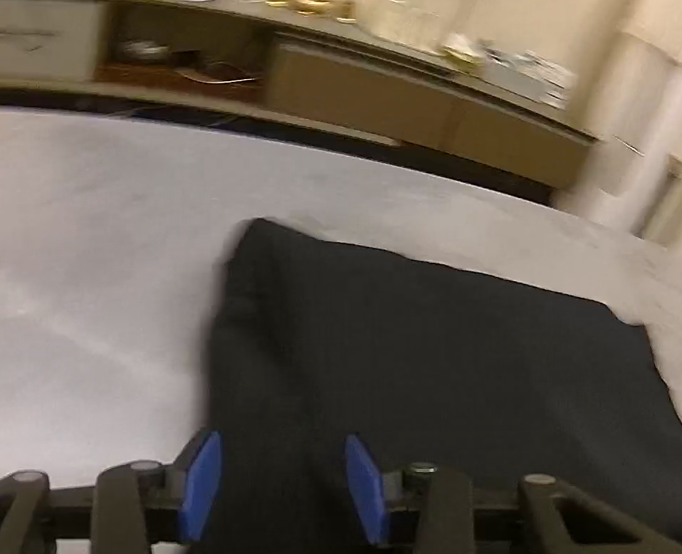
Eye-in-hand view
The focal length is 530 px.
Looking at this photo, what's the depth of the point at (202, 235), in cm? ~33.9 cm
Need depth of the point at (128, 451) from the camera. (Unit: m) ~0.197 m
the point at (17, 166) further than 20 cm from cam Yes
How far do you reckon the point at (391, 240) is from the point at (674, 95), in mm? ~1741 mm
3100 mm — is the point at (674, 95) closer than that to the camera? Yes
